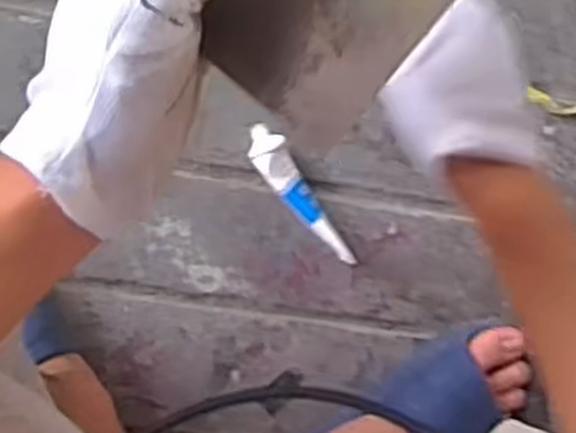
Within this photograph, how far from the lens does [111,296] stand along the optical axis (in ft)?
2.519

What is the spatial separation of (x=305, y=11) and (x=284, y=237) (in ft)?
1.579

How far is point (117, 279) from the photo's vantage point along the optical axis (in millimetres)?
768

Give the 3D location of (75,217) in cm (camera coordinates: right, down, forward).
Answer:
(-7.0, 0.0, 28.9)

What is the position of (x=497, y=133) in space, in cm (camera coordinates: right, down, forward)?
(10.5, -4.2, 44.3)

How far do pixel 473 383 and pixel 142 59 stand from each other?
579mm

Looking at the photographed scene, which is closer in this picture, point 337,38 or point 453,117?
point 337,38

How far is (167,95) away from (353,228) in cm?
53.1

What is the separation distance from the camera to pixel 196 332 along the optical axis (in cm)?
78.2

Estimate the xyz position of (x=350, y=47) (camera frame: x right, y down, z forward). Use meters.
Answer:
(0.022, -0.059, 0.302)

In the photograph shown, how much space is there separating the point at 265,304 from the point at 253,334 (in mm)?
29

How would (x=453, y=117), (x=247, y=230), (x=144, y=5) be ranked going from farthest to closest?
(x=247, y=230) → (x=453, y=117) → (x=144, y=5)

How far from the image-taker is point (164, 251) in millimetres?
767

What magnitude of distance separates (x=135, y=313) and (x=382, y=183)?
24.5 cm

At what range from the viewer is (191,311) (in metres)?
0.780

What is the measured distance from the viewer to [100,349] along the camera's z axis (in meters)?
0.769

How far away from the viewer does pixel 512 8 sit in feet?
2.598

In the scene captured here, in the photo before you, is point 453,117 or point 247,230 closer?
point 453,117

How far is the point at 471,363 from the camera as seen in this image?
0.776 meters

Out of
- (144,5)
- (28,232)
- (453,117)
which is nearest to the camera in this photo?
(144,5)

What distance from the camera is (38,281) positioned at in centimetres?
31.5

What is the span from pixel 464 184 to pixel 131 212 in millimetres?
197

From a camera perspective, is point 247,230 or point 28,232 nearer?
point 28,232
